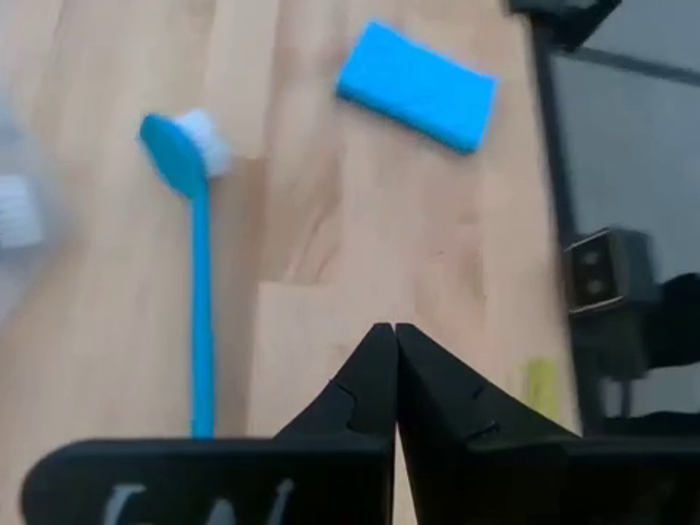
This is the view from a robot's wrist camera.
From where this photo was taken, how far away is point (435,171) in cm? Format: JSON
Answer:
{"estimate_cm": 32.0}
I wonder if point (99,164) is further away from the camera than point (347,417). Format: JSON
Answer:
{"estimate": true}
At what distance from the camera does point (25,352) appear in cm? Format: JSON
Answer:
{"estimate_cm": 23.5}
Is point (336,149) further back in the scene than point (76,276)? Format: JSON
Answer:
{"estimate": true}
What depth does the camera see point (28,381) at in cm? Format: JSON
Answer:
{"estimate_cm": 23.1}
